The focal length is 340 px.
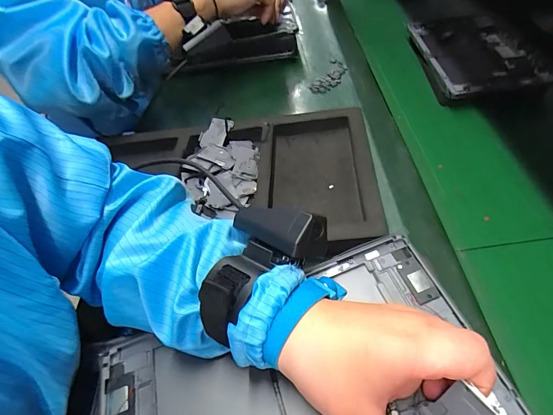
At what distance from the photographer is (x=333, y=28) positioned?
0.676 m

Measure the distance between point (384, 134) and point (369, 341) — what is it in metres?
0.337

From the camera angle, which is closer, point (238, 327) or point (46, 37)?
point (238, 327)

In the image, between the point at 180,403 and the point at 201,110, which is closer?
the point at 180,403

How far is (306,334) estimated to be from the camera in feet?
0.600

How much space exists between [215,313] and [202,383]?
71mm

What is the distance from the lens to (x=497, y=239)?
1.056 ft

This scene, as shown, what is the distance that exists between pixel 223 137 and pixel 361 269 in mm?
284

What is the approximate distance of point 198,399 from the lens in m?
0.237

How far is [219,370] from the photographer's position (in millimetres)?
249

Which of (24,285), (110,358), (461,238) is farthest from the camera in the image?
(461,238)

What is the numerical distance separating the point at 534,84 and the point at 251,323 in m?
0.532

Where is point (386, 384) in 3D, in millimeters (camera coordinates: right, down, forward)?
(56, 89, 162)

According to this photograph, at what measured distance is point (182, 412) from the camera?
0.233m

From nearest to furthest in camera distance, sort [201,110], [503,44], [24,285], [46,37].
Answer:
[24,285], [46,37], [503,44], [201,110]

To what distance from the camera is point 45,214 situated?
247mm

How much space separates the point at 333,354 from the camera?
17.2cm

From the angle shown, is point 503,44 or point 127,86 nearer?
point 127,86

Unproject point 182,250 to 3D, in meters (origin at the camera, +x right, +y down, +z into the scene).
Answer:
(-0.061, 0.029, 0.237)

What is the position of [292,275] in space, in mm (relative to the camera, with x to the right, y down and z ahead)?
(12, 44, 213)

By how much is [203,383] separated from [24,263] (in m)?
0.138

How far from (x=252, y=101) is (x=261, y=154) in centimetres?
24.4

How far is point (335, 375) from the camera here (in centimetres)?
16.9
